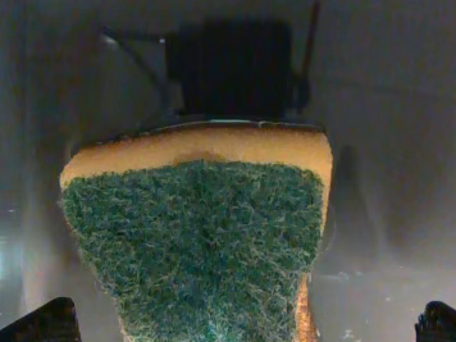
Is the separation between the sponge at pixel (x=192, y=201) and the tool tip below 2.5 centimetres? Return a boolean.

false

